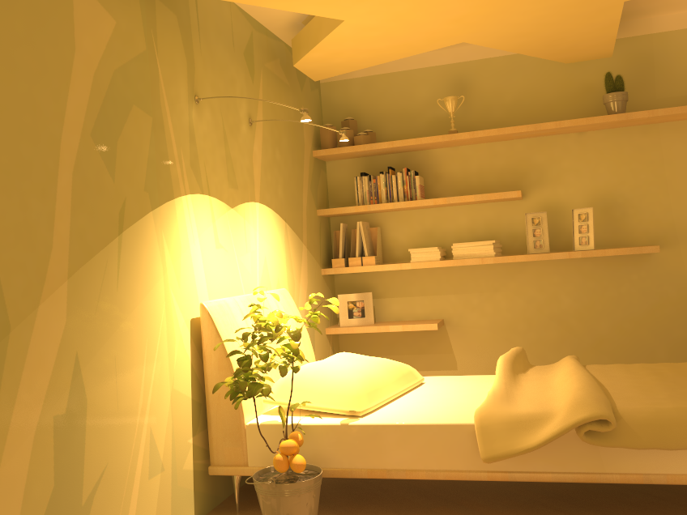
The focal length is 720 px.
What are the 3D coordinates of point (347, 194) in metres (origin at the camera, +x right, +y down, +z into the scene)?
(0.02, -0.44, 5.08)

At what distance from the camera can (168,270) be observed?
2.85 m

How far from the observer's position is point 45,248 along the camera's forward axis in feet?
7.04

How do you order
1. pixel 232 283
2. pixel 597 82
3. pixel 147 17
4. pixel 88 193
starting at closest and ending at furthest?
pixel 88 193 → pixel 147 17 → pixel 232 283 → pixel 597 82

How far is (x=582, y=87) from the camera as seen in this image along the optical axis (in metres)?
4.65

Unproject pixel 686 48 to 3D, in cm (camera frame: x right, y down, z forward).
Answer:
(212, -129, 449)

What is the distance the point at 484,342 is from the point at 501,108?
5.11 feet

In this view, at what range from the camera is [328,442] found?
2.86 meters

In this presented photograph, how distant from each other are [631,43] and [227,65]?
263 centimetres

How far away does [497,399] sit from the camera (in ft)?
9.12

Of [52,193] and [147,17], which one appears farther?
[147,17]

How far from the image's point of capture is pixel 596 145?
4.64 meters

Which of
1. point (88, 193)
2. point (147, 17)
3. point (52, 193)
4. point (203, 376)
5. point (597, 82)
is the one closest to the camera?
point (52, 193)

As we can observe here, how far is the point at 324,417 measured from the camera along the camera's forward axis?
297 centimetres

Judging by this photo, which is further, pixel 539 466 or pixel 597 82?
pixel 597 82

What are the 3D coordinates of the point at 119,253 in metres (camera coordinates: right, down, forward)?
(-0.79, -0.02, 2.53)

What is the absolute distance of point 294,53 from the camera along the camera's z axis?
405 cm

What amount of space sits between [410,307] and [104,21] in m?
3.02

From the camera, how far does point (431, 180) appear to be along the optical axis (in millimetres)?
4920

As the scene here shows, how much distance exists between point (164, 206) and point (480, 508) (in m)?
1.74

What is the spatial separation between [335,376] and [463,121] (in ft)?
7.92

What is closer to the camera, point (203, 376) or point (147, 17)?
point (147, 17)

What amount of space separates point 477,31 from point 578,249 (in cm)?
156
